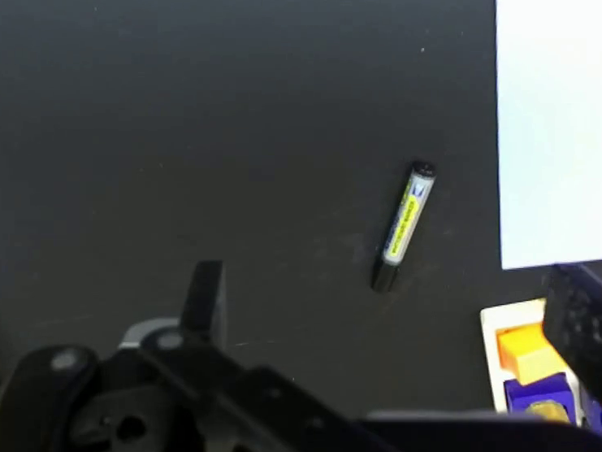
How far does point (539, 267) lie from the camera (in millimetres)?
526

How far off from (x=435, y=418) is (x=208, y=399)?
1.45 inches

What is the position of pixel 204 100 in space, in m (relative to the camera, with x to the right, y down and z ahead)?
(-0.075, -0.098, 0.459)

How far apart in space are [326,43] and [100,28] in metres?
0.168

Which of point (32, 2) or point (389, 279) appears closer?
point (32, 2)

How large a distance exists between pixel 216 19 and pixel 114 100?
0.348ft

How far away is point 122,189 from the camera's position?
0.506 metres

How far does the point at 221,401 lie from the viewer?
9.1 centimetres

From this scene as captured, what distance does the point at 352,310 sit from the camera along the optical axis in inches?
22.21

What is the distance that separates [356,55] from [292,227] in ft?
0.515

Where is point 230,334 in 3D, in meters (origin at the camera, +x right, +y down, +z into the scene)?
(-0.070, 0.107, 0.588)

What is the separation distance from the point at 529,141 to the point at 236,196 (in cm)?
23.7

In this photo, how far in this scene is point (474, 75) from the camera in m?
0.440

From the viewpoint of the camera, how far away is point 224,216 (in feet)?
1.688

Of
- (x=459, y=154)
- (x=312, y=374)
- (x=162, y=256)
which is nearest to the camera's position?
(x=459, y=154)

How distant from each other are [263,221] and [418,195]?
0.134m

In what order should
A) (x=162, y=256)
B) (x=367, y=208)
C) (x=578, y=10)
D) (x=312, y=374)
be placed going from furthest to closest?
(x=312, y=374) > (x=162, y=256) > (x=367, y=208) > (x=578, y=10)

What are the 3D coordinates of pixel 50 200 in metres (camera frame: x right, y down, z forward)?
(-0.220, -0.023, 0.516)

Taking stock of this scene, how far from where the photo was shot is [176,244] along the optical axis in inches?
20.98

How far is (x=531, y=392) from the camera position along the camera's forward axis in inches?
21.78

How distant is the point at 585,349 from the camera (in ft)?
0.470

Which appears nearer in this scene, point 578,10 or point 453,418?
point 453,418

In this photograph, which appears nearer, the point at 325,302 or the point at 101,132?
the point at 101,132
